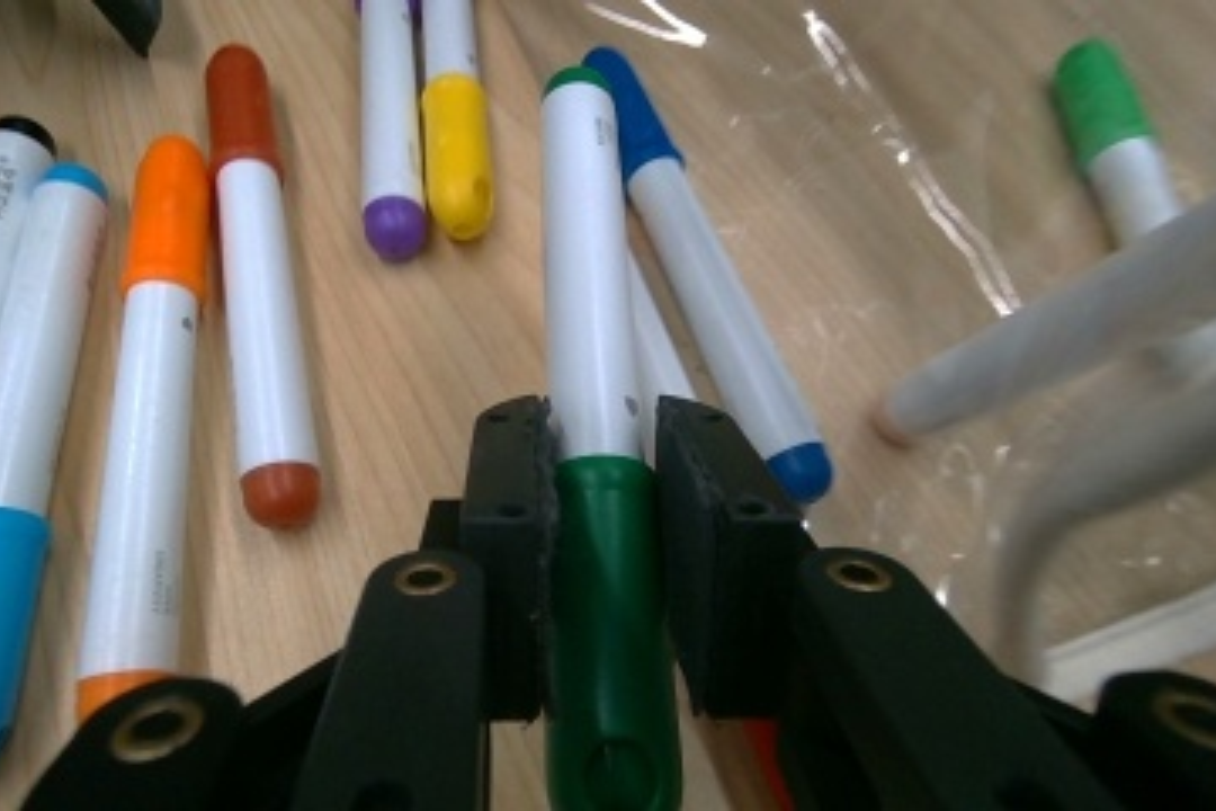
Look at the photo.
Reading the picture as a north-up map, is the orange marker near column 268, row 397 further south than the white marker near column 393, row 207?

Yes.

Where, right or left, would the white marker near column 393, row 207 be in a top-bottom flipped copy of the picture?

Left.

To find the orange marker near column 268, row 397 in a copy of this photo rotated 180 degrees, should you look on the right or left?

Right.

